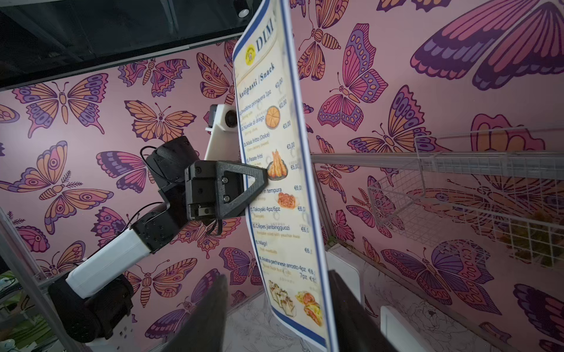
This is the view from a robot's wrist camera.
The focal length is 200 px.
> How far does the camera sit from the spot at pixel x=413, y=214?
From the viewpoint of this photo, the spot at pixel x=413, y=214 is 0.545 meters away.
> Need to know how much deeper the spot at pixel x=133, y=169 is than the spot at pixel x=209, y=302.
Behind the spot at pixel x=209, y=302, at a greater camera distance, sits the spot at pixel x=133, y=169, by 0.638 meters.
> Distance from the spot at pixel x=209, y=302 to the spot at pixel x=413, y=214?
The estimated distance from the spot at pixel x=209, y=302 to the spot at pixel x=413, y=214 is 0.620 meters.
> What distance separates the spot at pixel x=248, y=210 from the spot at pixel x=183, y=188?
Straight-line distance, the spot at pixel x=248, y=210 to the spot at pixel x=183, y=188: 0.136 meters.
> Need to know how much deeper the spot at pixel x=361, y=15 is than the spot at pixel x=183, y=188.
From the viewpoint, the spot at pixel x=361, y=15 is farther than the spot at pixel x=183, y=188 by approximately 0.162 meters.
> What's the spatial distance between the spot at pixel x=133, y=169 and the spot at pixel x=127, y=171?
The spot at pixel x=127, y=171 lies at a distance from the spot at pixel x=133, y=169 of about 0.019 meters.
